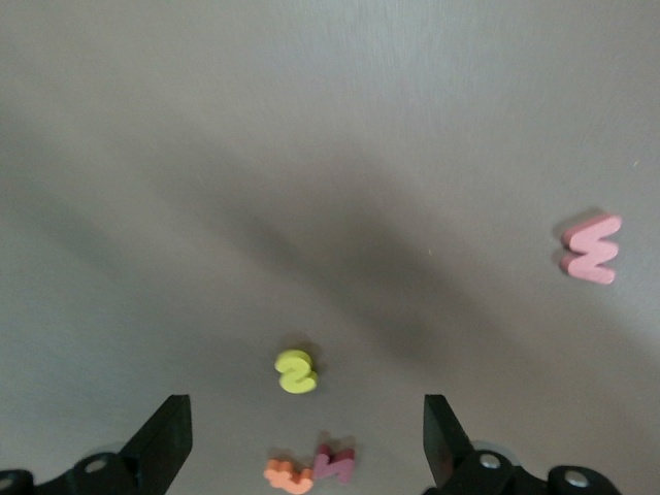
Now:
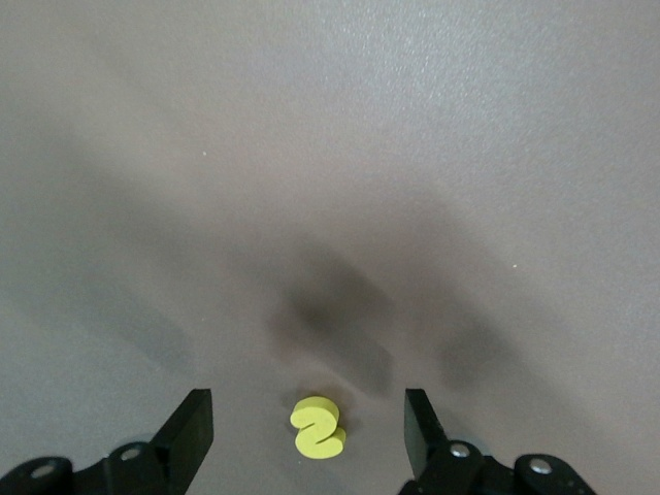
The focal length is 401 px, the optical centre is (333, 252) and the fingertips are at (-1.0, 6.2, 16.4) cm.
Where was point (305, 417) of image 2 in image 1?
[287, 364]
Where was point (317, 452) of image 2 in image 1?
[296, 388]
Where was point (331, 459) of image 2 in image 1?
[307, 393]
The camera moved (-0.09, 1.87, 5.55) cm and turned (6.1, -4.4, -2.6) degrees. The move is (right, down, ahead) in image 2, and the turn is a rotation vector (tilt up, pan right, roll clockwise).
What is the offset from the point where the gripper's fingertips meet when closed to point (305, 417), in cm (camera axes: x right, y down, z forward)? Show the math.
Match in image 1: (287, 364)
Lens distortion: small
With the camera's turn undone = (287, 364) rotated by (-6.1, 4.4, 2.6) degrees = (311, 409)
Parallax in y = 409 - 417 = -8 px, too small to triangulate
Depth: about 16.3 cm
Right of the camera = (x - centre x) * depth / focal length = (305 - 333) * 16.3 / 401 = -1.1 cm
Down from the camera = (y - centre y) * depth / focal length = (417 - 252) * 16.3 / 401 = 6.7 cm
Offset = (right, down, depth) - fingertips = (-1.1, 6.7, 16.3) - (-1.0, 6.2, 16.4) = (-0.1, 0.5, -0.1) cm
Between the fingers? yes
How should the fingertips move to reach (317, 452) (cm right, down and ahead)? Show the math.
Match in image 1: (296, 388)
Lens distortion: small
With the camera's turn undone = (296, 388) rotated by (-6.1, 4.4, 2.6) degrees = (319, 436)
Parallax in y = 436 - 452 = -16 px
Pixels from centre = 436 - 252 = 184 px
Depth = (focal length * move down - pixels from centre * move ahead) / parallax = (401 * 1.87 - 184 * 5.55) / (-16) = (749.87 - 1021.2) / (-16) = -271.33 / (-16) = 17.0 cm
Right of the camera = (x - centre x) * depth / focal length = (317 - 333) * 17.0 / 401 = -0.7 cm
Down from the camera = (y - centre y) * depth / focal length = (452 - 252) * 17.0 / 401 = 8.5 cm
Offset = (right, down, depth) - fingertips = (-0.7, 8.5, 17.0) - (-1.0, 6.2, 16.4) = (0.3, 2.3, 0.6) cm
Between the fingers? no
